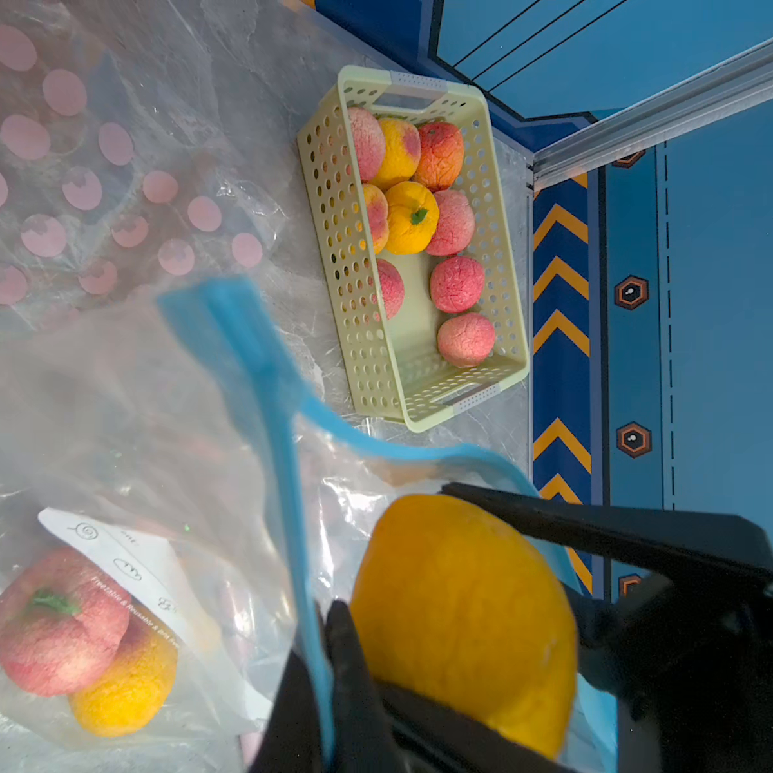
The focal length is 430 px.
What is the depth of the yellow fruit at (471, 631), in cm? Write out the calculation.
Physical size ≈ 4.1 cm
Edge pixels: (439, 702), (517, 531)
Size in pixels = √((517 - 439)² + (702 - 531)²) = 188 px
Depth = focal length × physical size / size in pixels = 430 × 4.1 / 188 = 9.4 cm
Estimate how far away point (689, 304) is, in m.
0.570
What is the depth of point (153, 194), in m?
0.339
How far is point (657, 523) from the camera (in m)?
0.121
